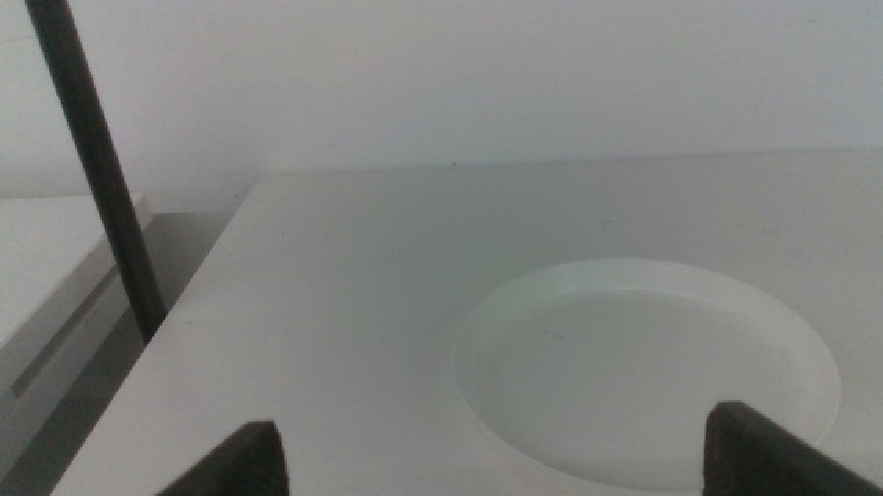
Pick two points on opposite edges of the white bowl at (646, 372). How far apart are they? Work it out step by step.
Physical size ≈ 18.9 cm
Edge pixels: (457, 375), (838, 375)
Size in pixels = 838 - 457 = 381 px
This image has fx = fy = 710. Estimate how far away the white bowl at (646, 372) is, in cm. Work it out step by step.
Depth = focal length · physical size / size in pixels = 710 · 18.9 / 381 = 35.2 cm
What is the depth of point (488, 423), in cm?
34.9
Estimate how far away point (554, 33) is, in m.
0.58
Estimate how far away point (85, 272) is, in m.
0.51
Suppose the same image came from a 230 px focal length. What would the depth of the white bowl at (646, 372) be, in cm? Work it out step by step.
Depth = focal length · physical size / size in pixels = 230 · 18.9 / 381 = 11.4 cm
